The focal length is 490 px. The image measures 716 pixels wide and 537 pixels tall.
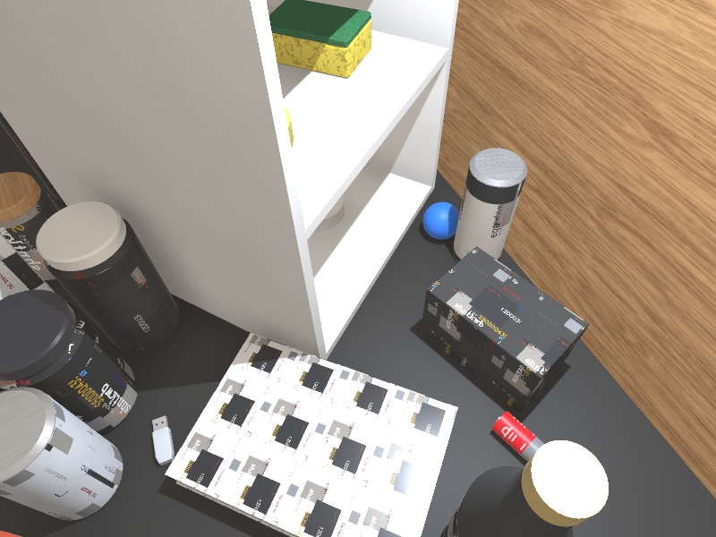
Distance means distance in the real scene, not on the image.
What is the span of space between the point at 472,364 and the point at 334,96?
0.902 ft

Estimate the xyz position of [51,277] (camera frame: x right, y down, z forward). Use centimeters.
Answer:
(-33.9, 1.0, 54.6)

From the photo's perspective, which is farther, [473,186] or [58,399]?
[473,186]

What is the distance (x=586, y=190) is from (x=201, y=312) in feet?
1.779

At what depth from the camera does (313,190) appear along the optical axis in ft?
1.184

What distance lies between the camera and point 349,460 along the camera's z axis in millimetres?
401

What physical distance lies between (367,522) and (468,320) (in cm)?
17.9

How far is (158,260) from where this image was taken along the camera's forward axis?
48.6cm

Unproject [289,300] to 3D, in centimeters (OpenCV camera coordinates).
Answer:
(-5.6, 2.6, 40.5)

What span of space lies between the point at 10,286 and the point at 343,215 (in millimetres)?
334

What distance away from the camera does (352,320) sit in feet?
1.689

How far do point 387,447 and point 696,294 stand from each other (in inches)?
17.27

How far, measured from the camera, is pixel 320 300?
51.9 centimetres

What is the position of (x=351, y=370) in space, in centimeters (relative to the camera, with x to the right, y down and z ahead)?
(-0.6, 9.3, 44.9)

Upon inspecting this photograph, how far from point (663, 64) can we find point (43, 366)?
646mm

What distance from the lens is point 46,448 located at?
32.8cm

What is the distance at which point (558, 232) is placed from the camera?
78.6cm

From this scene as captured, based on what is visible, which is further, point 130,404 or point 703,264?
point 703,264

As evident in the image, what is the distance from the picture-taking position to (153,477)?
426 mm

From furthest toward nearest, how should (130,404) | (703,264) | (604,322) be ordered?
(604,322) > (703,264) > (130,404)

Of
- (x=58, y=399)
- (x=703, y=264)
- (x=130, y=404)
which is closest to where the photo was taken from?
(x=58, y=399)

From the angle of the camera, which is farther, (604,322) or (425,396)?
(604,322)

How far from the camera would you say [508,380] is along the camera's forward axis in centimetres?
42.9
